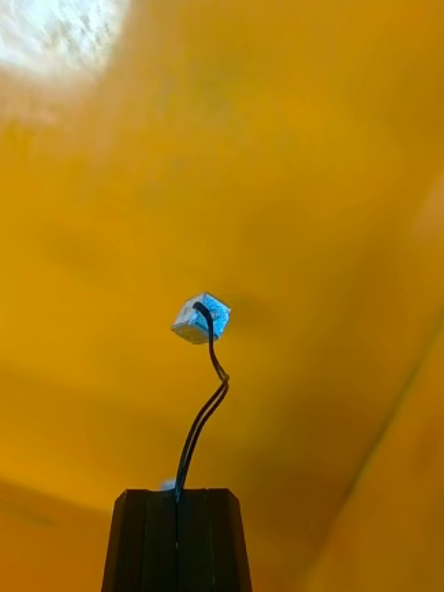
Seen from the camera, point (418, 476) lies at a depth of 8.4 in.
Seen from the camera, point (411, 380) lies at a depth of 9.2 in.
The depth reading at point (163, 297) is 8.3 in.
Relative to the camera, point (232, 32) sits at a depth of 7.2 in.
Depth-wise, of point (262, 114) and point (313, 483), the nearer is point (262, 114).
